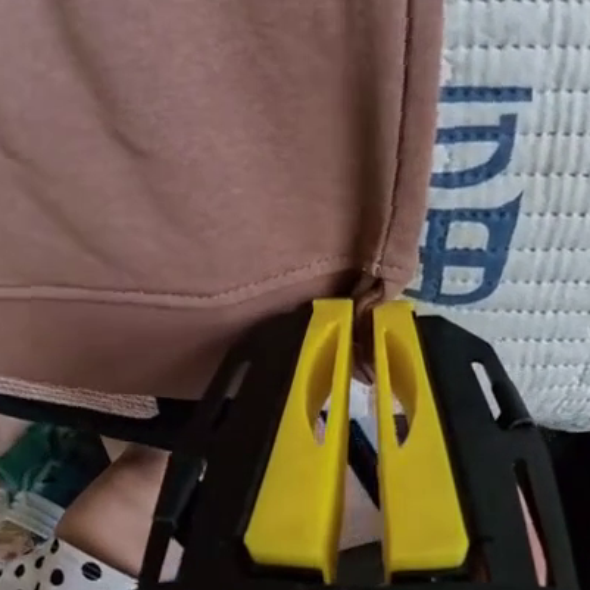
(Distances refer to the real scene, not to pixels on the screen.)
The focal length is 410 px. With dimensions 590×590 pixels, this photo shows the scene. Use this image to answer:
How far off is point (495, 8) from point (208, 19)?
107 mm

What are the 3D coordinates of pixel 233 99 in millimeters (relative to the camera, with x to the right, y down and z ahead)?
(-26, -76, 154)

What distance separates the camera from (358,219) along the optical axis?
174mm

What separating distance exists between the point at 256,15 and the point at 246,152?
0.177ft

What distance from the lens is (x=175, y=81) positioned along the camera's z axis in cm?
15.1

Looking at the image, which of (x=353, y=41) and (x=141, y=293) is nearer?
(x=353, y=41)

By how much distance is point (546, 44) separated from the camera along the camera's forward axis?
12.4cm

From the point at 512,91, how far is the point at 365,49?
61 millimetres

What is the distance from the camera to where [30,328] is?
0.25 metres

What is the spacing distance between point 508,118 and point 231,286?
0.475ft

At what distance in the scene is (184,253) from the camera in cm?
19.4

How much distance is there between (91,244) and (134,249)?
2.6 cm

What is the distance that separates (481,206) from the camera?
168mm

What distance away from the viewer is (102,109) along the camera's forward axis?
0.527 ft

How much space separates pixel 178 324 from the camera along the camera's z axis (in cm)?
22.0

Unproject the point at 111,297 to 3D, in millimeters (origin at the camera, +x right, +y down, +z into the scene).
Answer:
(-102, 1, 220)

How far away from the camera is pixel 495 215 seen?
0.551 feet

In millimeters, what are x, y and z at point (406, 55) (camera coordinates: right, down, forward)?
(38, -88, 134)

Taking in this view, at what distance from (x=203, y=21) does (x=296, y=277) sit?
0.382 ft

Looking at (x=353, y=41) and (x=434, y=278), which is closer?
(x=353, y=41)
